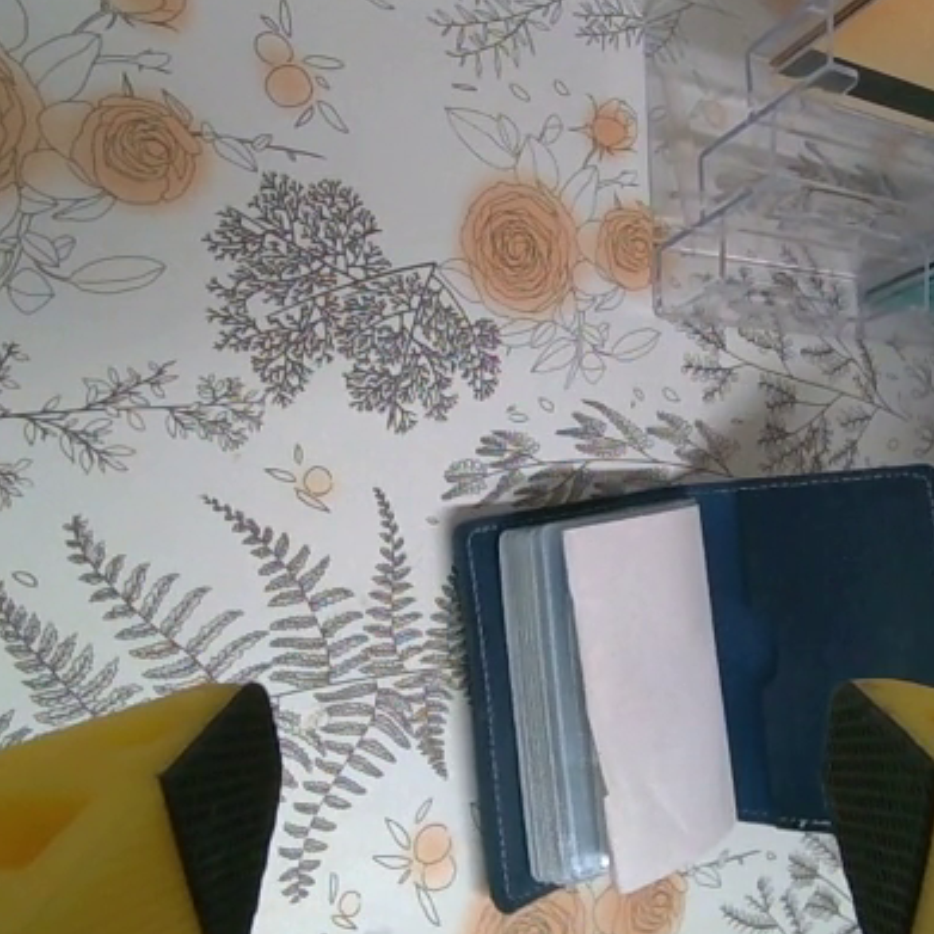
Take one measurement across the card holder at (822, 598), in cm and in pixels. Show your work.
Physical size ~ 10.4 cm
Edge pixels: (738, 481), (794, 827)
Size in pixels = sqrt((794 - 738)**2 + (827 - 481)**2) = 351 px
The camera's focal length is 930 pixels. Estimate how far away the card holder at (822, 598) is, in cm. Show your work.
Distance from the camera = focal length * physical size / size in pixels = 930 * 10.4 / 351 = 27.6 cm
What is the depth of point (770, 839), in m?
0.303
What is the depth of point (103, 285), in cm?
21.2
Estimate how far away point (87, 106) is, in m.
0.214
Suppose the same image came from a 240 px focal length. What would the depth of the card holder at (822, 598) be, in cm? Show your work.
Distance from the camera = focal length * physical size / size in pixels = 240 * 10.4 / 351 = 7.1 cm
